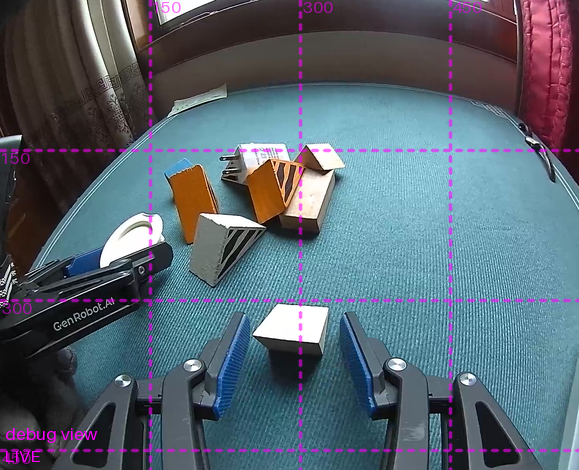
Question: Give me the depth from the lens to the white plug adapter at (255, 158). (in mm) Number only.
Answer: 191

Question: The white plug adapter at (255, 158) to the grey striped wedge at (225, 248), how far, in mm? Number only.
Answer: 82

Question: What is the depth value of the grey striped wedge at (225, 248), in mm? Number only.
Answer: 150

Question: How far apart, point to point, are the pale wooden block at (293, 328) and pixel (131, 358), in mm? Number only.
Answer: 116

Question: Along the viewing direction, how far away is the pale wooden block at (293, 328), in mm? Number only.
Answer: 105

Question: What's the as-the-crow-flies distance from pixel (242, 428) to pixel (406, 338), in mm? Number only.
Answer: 96

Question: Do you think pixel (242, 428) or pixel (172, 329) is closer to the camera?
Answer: pixel (242, 428)

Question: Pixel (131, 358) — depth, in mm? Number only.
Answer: 125

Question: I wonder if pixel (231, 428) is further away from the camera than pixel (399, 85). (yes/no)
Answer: No

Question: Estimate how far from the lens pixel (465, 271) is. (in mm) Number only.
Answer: 127

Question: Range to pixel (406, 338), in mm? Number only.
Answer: 110

